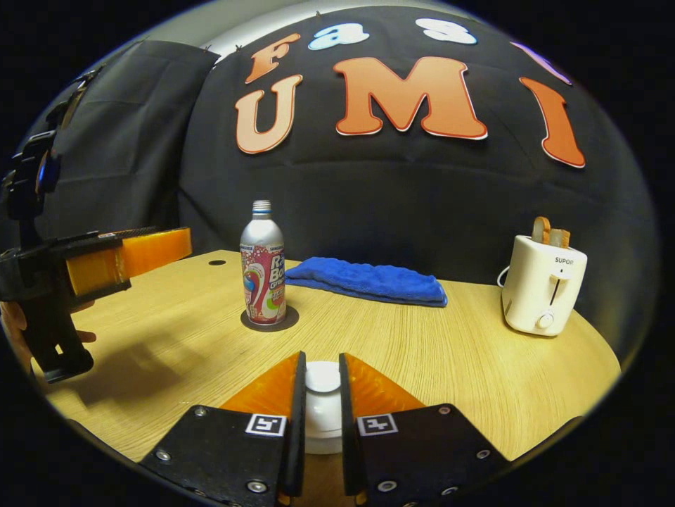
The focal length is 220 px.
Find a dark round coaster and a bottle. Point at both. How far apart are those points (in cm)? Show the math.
Dark round coaster: at (291, 319), depth ≈ 34.0 cm
Bottle: at (263, 236), depth ≈ 27.0 cm
Offset across the image ≈ 14.0 cm
Depth offset = 34.0 − 27.0 = 7.0 cm
Total distance = √(offset across the image² + depth offset²) = √(14.0² + 7.0²) = 15.7 cm
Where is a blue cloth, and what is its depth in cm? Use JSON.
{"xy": [391, 284], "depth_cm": 43.5}
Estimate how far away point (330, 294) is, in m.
0.451
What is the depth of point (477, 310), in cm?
34.9
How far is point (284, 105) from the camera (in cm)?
54.4
